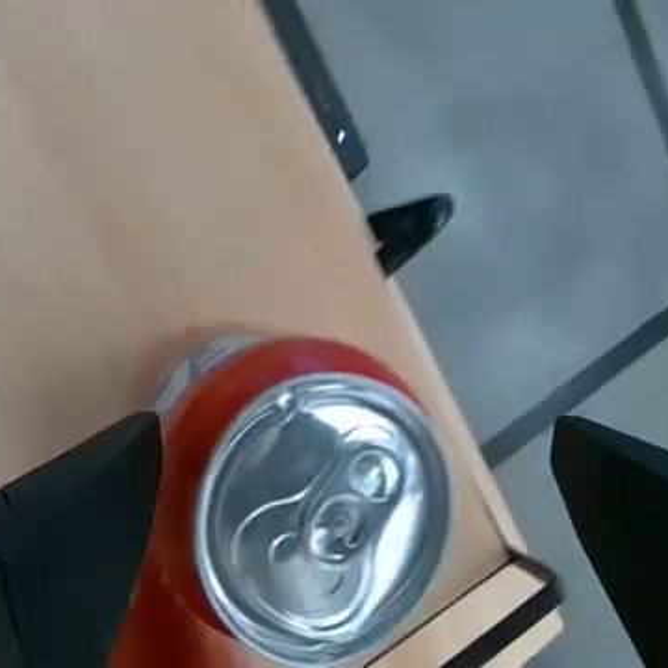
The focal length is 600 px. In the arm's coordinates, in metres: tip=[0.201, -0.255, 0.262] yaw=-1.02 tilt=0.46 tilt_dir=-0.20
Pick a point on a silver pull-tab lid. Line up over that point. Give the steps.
Silver pull-tab lid: at (323, 501)
Where the gripper would land: (347, 423)
Gap right in the picture ≈ -0.005 m
Gap up in the picture ≈ -0.016 m
Picture right, in the arm's axes = (cos(yaw), sin(yaw)) = (cos(-1.02), sin(-1.02)) = (0.523, -0.852)
Picture up, in the arm's axes = (-sin(yaw), cos(yaw)) = (0.852, 0.523)
Move = gap right × picture right + gap up × picture up = -0.005 × (0.523, -0.852) + (-0.016) × (0.852, 0.523) = (-0.016, -0.004) m
Target = tip + move = (0.201, -0.255) + (-0.016, -0.004) = (0.185, -0.259) m
Length of the move = √((-0.016)² + (-0.004)²) = 0.016 m
Lined up to begin with (within 0.02 m)? 0.016 < 0.02, so yes
